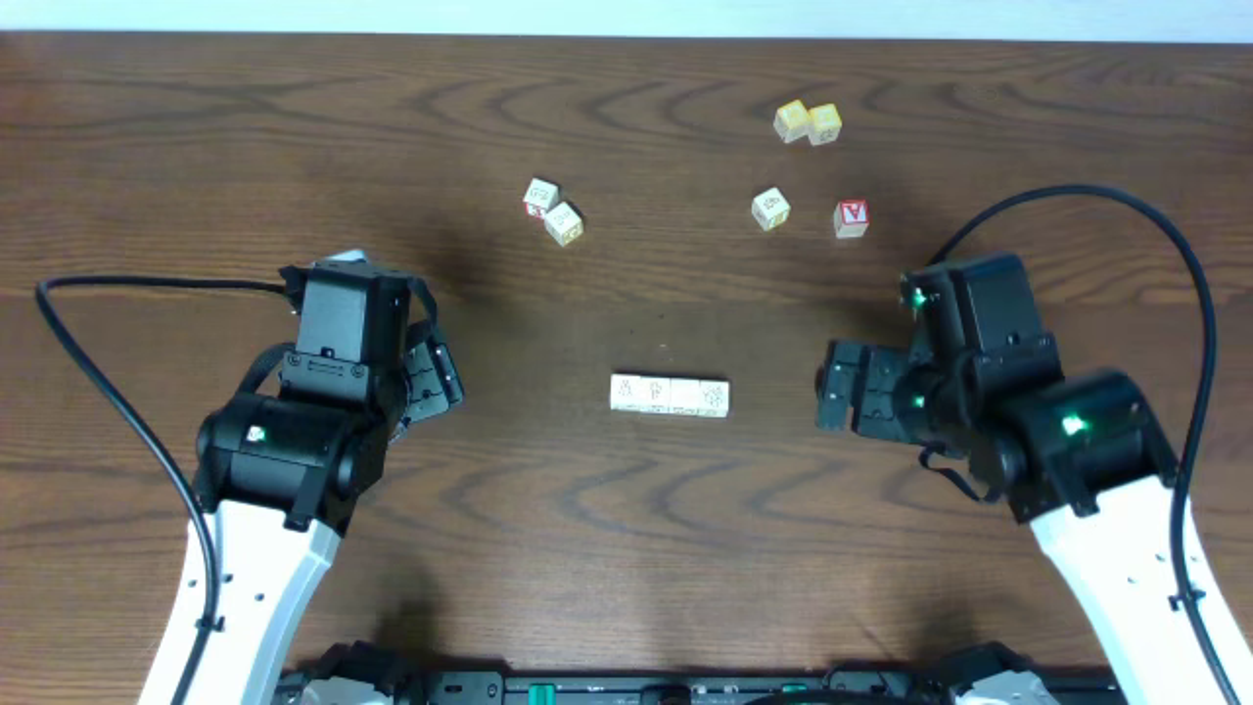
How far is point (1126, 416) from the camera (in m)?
0.458
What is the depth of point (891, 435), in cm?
63.5
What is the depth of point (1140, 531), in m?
0.438
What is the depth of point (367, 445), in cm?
49.2
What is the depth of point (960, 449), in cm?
56.3
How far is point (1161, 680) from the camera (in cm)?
42.5
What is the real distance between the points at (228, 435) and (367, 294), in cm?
10.7
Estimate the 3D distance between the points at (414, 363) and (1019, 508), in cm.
40.6
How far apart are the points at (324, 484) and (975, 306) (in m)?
0.369
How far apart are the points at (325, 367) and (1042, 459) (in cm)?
39.1
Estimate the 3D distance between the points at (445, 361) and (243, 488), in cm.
22.9
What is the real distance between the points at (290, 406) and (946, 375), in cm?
40.4
